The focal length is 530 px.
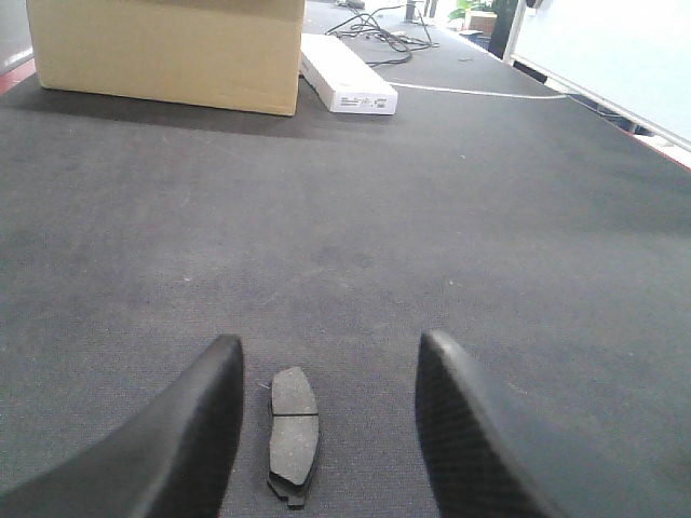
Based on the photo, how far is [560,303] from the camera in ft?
1.876

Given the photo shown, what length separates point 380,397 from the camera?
1.388 ft

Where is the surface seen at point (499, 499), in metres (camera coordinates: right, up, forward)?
(0.023, -0.036, 0.073)

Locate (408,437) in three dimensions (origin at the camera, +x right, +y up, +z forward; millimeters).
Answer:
(55, -149, 393)

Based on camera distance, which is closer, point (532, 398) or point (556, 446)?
point (556, 446)

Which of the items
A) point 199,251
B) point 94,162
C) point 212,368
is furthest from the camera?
point 94,162

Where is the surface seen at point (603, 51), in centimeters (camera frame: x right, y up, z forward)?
(69.0, 47.0, 137.5)

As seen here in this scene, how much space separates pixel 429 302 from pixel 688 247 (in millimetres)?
435

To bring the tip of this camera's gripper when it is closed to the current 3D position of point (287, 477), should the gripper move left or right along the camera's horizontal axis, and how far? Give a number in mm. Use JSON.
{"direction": "left", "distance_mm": 29}

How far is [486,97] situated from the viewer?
1.339 meters

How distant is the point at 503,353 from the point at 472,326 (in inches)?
1.60

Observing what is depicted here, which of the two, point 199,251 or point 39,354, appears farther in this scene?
point 199,251

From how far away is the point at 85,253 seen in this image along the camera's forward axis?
0.543 metres

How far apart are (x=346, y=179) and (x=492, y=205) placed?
0.216m

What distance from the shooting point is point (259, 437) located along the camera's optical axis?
377 mm

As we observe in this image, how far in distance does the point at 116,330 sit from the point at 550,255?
1.648ft

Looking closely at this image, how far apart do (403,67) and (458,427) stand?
1547mm

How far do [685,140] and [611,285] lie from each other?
0.670 meters

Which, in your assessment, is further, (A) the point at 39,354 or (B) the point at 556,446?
(A) the point at 39,354

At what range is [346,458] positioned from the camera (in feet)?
1.219

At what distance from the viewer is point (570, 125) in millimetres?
1203

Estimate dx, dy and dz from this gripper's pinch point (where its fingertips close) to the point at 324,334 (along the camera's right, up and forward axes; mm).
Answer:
(-8, -60, 360)

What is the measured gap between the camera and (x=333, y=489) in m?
0.349

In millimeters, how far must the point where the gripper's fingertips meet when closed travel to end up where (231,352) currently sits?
26

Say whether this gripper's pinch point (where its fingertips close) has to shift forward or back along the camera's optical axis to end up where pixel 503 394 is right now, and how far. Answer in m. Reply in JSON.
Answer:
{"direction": "back", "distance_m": 0.030}

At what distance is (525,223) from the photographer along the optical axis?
73.6 centimetres

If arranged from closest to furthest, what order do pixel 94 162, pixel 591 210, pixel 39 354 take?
pixel 39 354
pixel 94 162
pixel 591 210
